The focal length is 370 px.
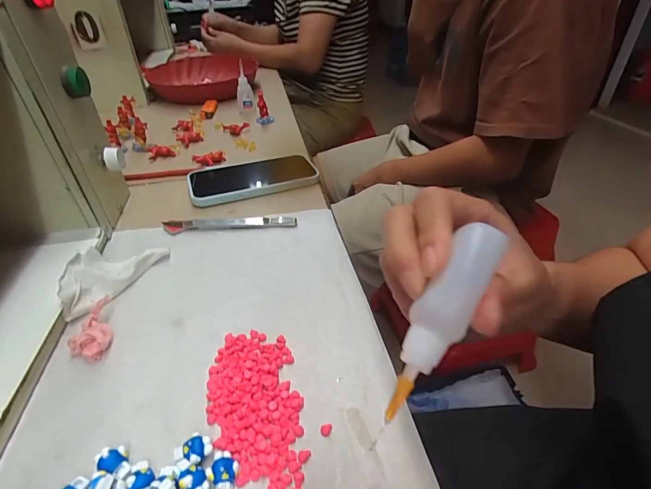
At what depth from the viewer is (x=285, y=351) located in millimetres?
274

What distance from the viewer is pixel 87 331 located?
27.5 cm

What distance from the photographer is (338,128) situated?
1.124 meters

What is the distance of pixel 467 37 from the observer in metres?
0.557

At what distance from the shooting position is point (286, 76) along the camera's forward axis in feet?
3.627

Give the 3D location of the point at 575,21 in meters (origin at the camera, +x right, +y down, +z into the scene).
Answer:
(0.319, -0.285, 0.468)

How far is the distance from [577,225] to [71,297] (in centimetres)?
253.7

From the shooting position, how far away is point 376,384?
25.1 centimetres

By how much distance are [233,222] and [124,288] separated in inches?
4.93

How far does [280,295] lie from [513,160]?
442 millimetres

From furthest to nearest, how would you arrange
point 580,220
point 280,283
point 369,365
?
point 580,220 → point 280,283 → point 369,365

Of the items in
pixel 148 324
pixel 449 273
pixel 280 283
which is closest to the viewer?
pixel 449 273

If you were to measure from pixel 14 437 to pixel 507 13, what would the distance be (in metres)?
0.643

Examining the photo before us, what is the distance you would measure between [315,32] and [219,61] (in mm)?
255

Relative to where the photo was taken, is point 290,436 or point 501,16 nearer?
point 290,436

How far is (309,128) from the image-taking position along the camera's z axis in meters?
1.093

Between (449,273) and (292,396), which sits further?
(292,396)

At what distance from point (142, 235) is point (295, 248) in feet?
0.561

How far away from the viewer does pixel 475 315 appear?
0.149 metres

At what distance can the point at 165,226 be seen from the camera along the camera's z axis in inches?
15.98

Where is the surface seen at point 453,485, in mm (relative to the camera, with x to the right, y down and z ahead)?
(102, 193, 293)

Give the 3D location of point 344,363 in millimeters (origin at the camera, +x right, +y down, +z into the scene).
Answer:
(14, 86, 265)
